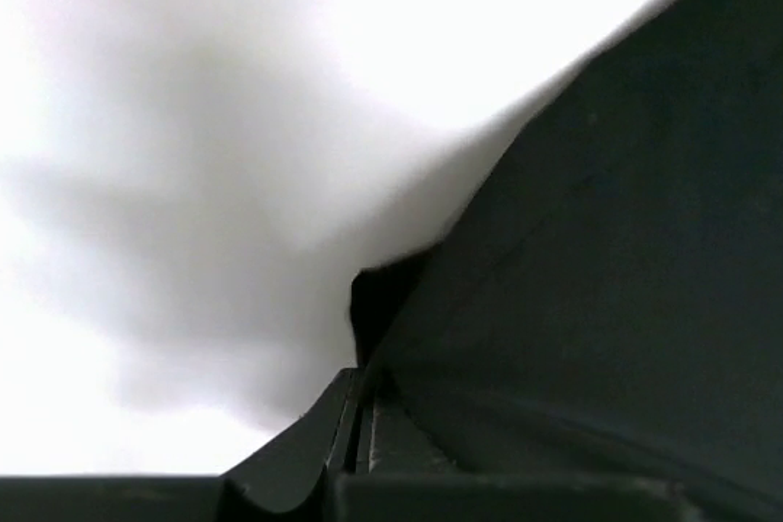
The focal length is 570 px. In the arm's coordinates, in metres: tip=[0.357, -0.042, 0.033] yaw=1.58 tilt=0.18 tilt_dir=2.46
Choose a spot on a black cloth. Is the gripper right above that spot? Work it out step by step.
Black cloth: at (638, 306)
Spot straight below the gripper: (361, 332)
Error right in the image ≈ 0.081 m
Error up in the image ≈ 0.003 m
Image right, in the arm's axes = (cos(yaw), sin(yaw)) = (cos(1.58), sin(1.58)) = (-0.009, 1.000)
Image up, in the arm's axes = (-sin(yaw), cos(yaw)) = (-1.000, -0.009)
Move = error right * image right + error up * image up = 0.081 * (-0.009, 1.000) + 0.003 * (-1.000, -0.009) = (-0.004, 0.081) m
Target = tip + move = (0.357, -0.042) + (-0.004, 0.081) = (0.353, 0.039) m
Length of the move = sqrt((-0.004)^2 + 0.081^2) = 0.081 m
Lined up (within 0.02 m)? 0.081 >= 0.02, so no
